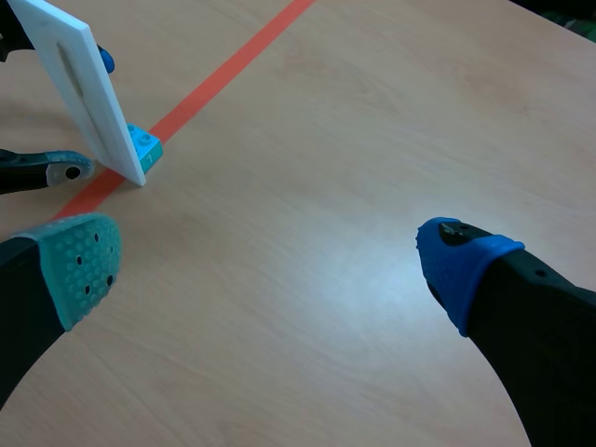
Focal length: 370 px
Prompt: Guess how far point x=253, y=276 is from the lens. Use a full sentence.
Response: Seen from the camera, point x=253, y=276 lies at a depth of 0.292 m.

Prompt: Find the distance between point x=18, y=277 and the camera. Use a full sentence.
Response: Point x=18, y=277 lies at roughly 0.075 m from the camera.

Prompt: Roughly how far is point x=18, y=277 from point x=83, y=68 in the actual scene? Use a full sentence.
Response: Measured point to point, point x=18, y=277 and point x=83, y=68 are 0.176 m apart.

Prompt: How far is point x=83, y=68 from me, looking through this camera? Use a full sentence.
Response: Measured from the camera, point x=83, y=68 is 0.204 m away.

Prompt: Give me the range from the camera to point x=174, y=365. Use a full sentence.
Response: Looking through the camera, point x=174, y=365 is about 0.258 m away.

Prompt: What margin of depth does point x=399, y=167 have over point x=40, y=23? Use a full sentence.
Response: The depth gap between point x=40, y=23 and the farther point x=399, y=167 is 0.166 m.

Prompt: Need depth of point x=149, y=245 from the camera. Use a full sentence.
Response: From where the picture was taken, point x=149, y=245 is about 0.289 m away.

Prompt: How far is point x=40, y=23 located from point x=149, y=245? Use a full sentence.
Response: distance from point x=40, y=23 to point x=149, y=245 is roughly 0.159 m

